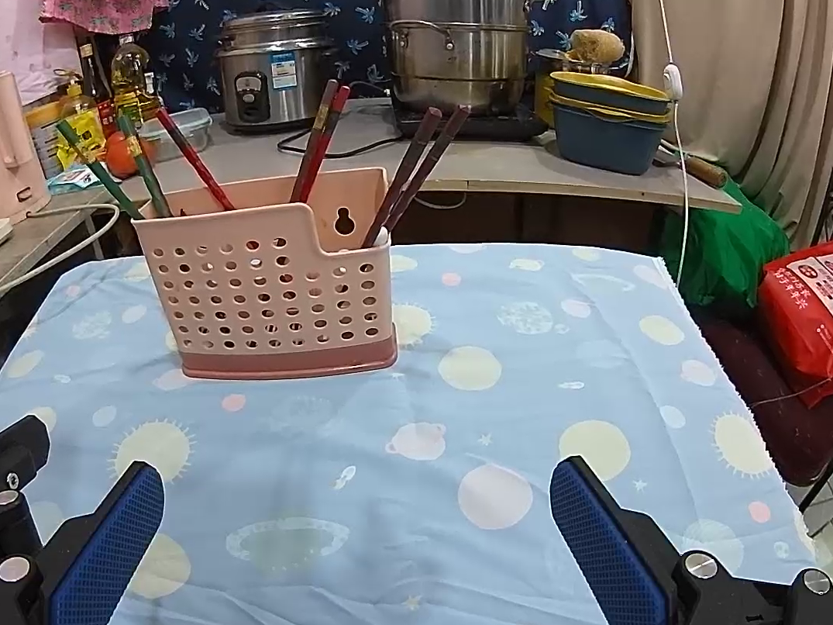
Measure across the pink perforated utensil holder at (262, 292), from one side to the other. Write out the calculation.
Real span ≈ 16.1 cm
Edge pixels: (257, 179), (278, 378)
Span in the image = √((278 − 257)² + (378 − 179)²) = 200 px
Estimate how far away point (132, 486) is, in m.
0.09
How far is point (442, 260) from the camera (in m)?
0.52
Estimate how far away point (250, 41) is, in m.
0.81
